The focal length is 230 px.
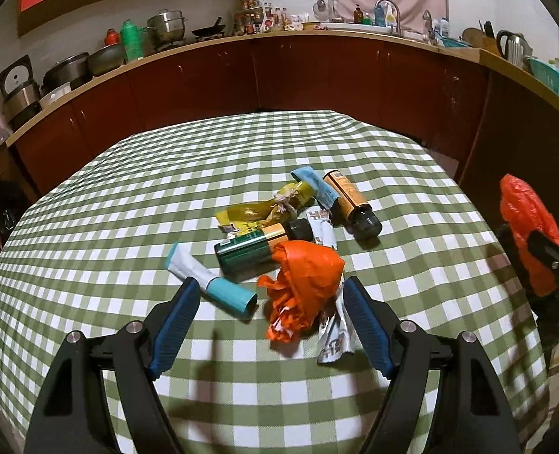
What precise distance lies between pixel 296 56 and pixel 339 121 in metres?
1.510

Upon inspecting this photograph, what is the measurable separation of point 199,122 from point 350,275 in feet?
1.464

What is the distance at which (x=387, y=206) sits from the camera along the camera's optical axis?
7.90 inches

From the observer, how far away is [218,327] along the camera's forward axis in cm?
14.2

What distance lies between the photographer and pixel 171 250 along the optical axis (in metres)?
0.182

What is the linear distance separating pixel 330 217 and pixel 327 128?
0.226 metres

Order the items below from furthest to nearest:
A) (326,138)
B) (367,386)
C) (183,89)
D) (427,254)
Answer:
1. (183,89)
2. (326,138)
3. (427,254)
4. (367,386)

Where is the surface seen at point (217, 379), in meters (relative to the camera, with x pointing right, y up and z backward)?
(-0.037, -0.095, -0.118)

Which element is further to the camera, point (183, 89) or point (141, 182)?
point (183, 89)

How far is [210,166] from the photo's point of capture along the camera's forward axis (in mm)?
280

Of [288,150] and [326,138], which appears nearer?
[288,150]

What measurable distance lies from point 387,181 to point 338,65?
5.176ft

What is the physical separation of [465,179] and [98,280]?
0.771 m

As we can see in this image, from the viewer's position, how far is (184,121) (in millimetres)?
1297

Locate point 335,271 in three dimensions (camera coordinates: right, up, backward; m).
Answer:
(0.030, -0.024, -0.122)

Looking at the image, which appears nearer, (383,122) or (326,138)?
(326,138)

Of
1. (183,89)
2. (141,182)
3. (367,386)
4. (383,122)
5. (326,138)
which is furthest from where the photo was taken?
(383,122)

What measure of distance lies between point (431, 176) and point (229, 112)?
1.715 m

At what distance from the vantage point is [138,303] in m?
0.156

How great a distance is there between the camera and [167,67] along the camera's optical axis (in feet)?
3.325

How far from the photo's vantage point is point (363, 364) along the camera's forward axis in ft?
0.383

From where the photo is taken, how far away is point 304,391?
0.110m

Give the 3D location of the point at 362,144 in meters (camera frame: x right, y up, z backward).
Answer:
(0.112, 0.110, -0.283)
